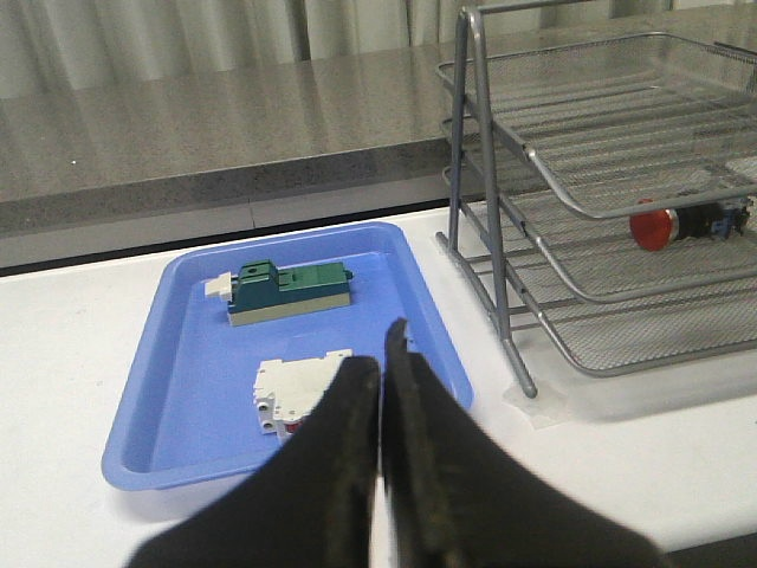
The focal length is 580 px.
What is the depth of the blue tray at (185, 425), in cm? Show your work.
Physical span: about 26.7 cm
Opposite edges: (125, 391), (430, 299)
Apparent span = sqrt((430 - 125)^2 + (391 - 299)^2) = 319 px
Depth = focal length * physical span / apparent span = 580 * 26.7 / 319 = 48.5 cm
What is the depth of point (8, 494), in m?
0.423
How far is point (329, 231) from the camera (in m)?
0.668
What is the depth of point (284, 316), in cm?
57.2
